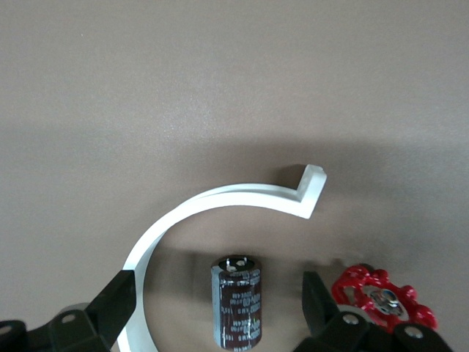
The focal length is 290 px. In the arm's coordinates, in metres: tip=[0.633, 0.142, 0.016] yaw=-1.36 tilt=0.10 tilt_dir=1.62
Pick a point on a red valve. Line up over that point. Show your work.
Red valve: at (380, 298)
Spot straight below the gripper: (219, 286)
Gap right in the image ≈ 0.086 m
Gap up in the image ≈ 0.000 m
Image right, in the arm's axes = (cos(yaw), sin(yaw)) = (cos(-1.36), sin(-1.36)) = (0.209, -0.978)
Image up, in the arm's axes = (-sin(yaw), cos(yaw)) = (0.978, 0.209)
Move = gap right * image right + gap up * image up = 0.086 * (0.209, -0.978) + 0.000 * (0.978, 0.209) = (0.018, -0.084) m
New position = tip + move = (0.633, 0.142) + (0.018, -0.084) = (0.651, 0.058) m
Length of the move = sqrt(0.018^2 + (-0.084)^2) = 0.086 m
Lined up before the move (within 0.02 m)? 0.086 >= 0.02, so no
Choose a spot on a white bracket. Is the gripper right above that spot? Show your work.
White bracket: at (220, 202)
Spot straight below the gripper: (219, 286)
Gap right in the image ≈ 0.002 m
Gap up in the image ≈ 0.050 m
Image right, in the arm's axes = (cos(yaw), sin(yaw)) = (cos(-1.36), sin(-1.36)) = (0.209, -0.978)
Image up, in the arm's axes = (-sin(yaw), cos(yaw)) = (0.978, 0.209)
Move = gap right * image right + gap up * image up = 0.002 * (0.209, -0.978) + 0.050 * (0.978, 0.209) = (0.049, 0.008) m
New position = tip + move = (0.633, 0.142) + (0.049, 0.008) = (0.682, 0.150) m
Length of the move = sqrt(0.049^2 + 0.008^2) = 0.050 m
Lined up (within 0.02 m)? 0.050 >= 0.02, so no
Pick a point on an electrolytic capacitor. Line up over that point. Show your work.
Electrolytic capacitor: at (237, 301)
Spot straight below the gripper: (219, 286)
Gap right in the image ≈ 0.011 m
Gap up in the image ≈ -0.005 m
Image right, in the arm's axes = (cos(yaw), sin(yaw)) = (cos(-1.36), sin(-1.36)) = (0.209, -0.978)
Image up, in the arm's axes = (-sin(yaw), cos(yaw)) = (0.978, 0.209)
Move = gap right * image right + gap up * image up = 0.011 * (0.209, -0.978) + (-0.005) * (0.978, 0.209) = (-0.003, -0.012) m
New position = tip + move = (0.633, 0.142) + (-0.003, -0.012) = (0.630, 0.130) m
Length of the move = sqrt((-0.003)^2 + (-0.012)^2) = 0.012 m
Lined up before the move (within 0.02 m)? 0.012 < 0.02, so yes
